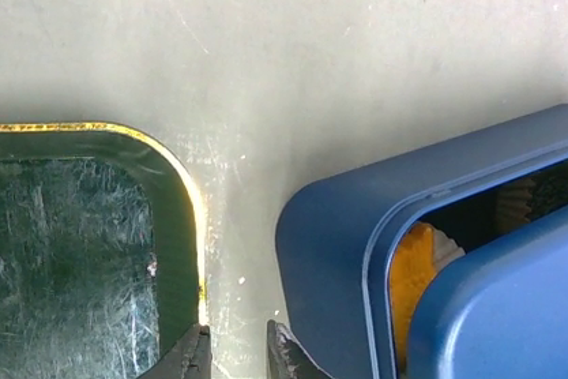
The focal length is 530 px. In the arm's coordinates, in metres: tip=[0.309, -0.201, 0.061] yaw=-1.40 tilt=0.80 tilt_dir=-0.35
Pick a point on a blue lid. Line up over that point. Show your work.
Blue lid: at (535, 341)
Where the gripper would land: (205, 316)
Gap right in the image: about 0.089 m
Gap up in the image: about -0.007 m
Image right, in the arm's axes = (cos(yaw), sin(yaw)) = (cos(-1.40), sin(-1.40)) = (0.170, -0.985)
Image up, in the arm's axes = (-sin(yaw), cos(yaw)) = (0.985, 0.170)
Move = gap right * image right + gap up * image up = 0.089 * (0.170, -0.985) + (-0.007) * (0.985, 0.170) = (0.008, -0.089) m
New position = tip + move = (0.309, -0.201) + (0.008, -0.089) = (0.317, -0.290) m
Length of the move = sqrt(0.008^2 + (-0.089)^2) = 0.089 m
Already lined up (within 0.02 m)? 0.089 >= 0.02, so no
